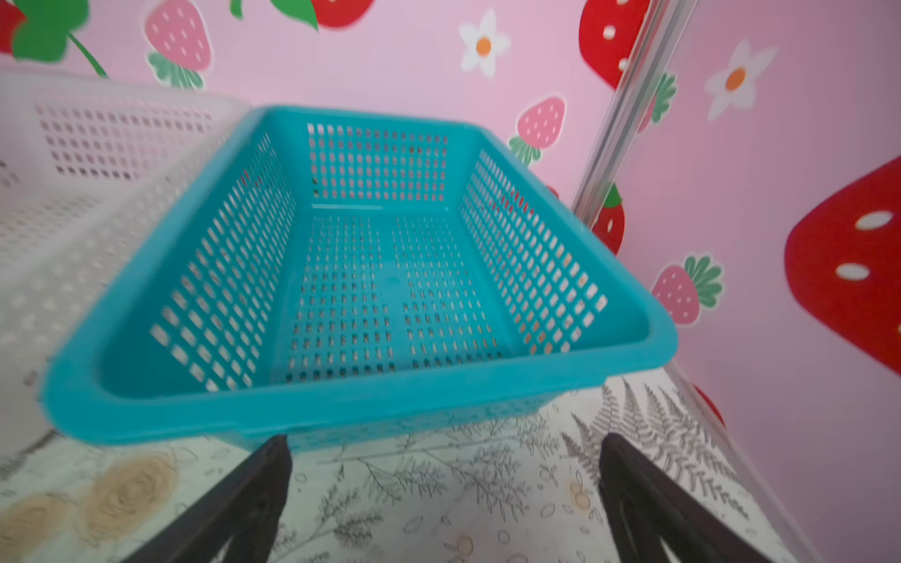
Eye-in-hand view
| in-plane offset from the gripper's centerline to the blue basket seen at (341, 405) | Left by 1.3 inches; up by 0.0 inches |
| the blue basket seen at (341, 405) distance to camera | 4.3 inches |
